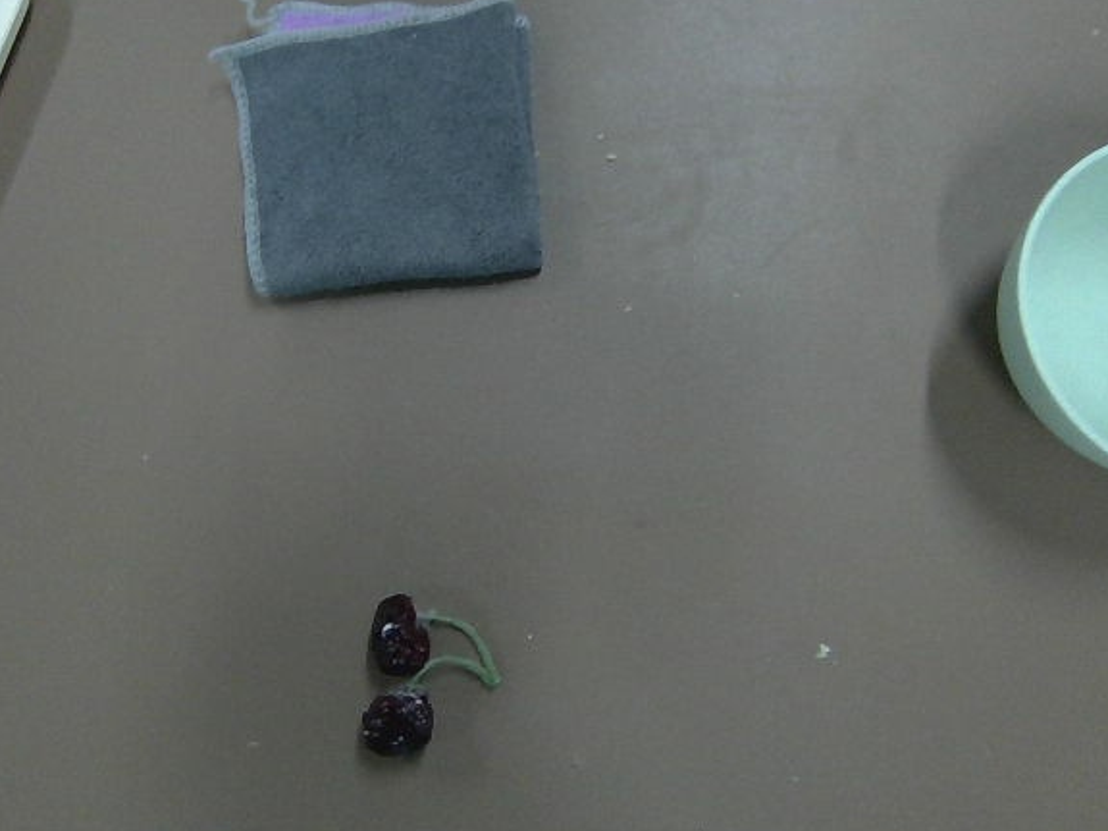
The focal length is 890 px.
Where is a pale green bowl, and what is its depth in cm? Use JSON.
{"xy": [1076, 295], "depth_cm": 36.2}
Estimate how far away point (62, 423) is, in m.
0.367
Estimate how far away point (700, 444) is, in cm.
36.3
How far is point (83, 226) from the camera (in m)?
0.383
